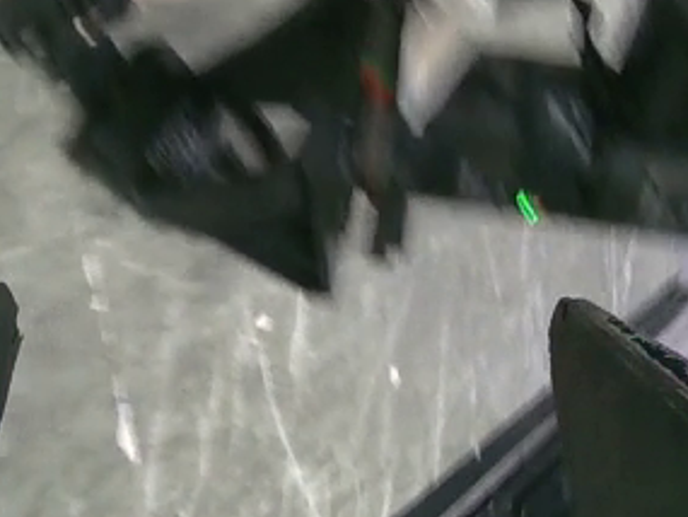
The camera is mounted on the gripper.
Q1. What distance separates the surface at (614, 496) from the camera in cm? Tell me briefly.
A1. The depth is 11.9 centimetres.

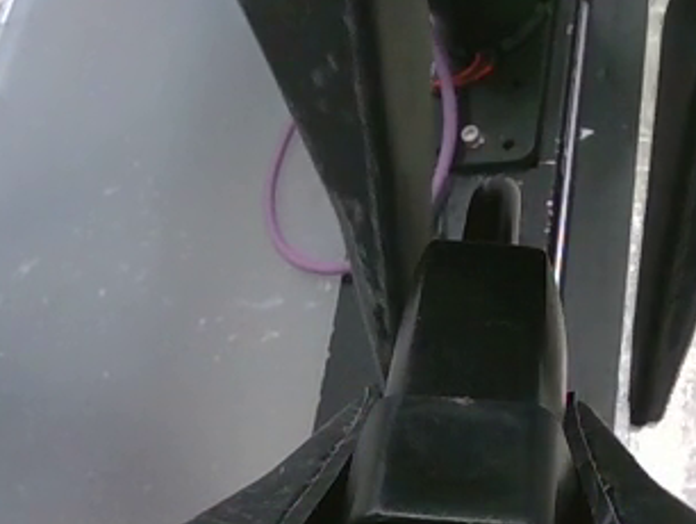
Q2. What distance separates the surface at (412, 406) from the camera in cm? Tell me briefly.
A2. The depth is 9.6 centimetres.

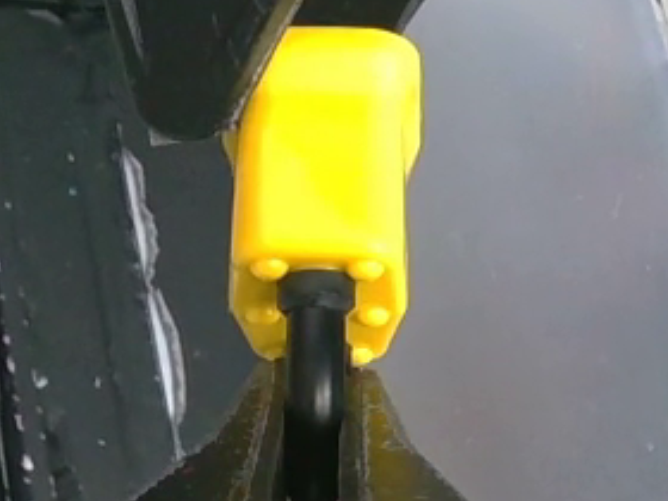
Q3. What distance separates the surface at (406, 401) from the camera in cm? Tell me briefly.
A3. The depth is 45.8 centimetres.

